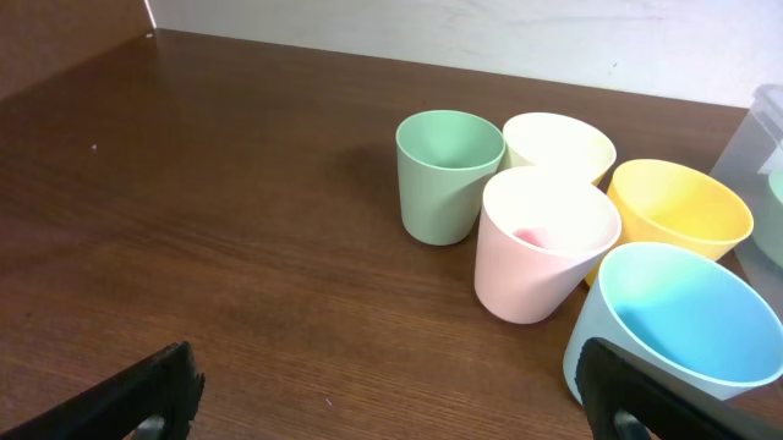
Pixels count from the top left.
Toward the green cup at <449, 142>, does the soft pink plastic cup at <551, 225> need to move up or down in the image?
up
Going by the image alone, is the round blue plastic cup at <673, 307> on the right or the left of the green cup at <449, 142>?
right
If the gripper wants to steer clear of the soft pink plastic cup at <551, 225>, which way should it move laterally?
left
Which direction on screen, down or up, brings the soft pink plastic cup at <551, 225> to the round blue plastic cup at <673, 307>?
down
